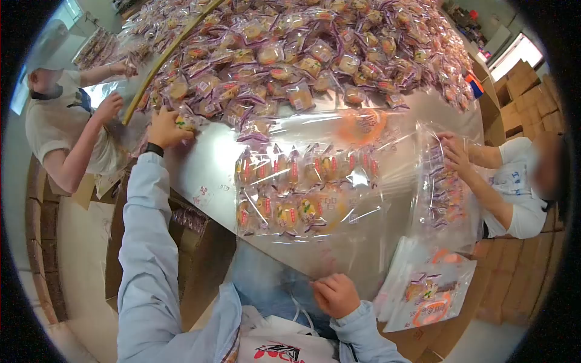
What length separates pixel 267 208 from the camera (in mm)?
364

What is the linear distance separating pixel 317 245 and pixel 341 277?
0.097m

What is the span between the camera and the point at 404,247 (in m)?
0.395

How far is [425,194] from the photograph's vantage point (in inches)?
17.76

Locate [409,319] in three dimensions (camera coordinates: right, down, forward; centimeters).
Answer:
(36.7, 41.7, 34.4)

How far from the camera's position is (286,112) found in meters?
0.474

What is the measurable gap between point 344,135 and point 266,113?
21.8 cm

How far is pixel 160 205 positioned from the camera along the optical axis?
0.983 ft

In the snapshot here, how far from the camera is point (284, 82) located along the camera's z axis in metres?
0.449

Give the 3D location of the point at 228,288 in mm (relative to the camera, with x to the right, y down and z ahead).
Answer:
(-155, 289, 414)

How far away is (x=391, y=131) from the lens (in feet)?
1.522

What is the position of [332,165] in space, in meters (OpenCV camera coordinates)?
(0.097, -0.030, 0.386)

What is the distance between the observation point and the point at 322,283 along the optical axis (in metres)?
0.338

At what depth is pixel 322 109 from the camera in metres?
0.487

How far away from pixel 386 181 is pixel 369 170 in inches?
3.28
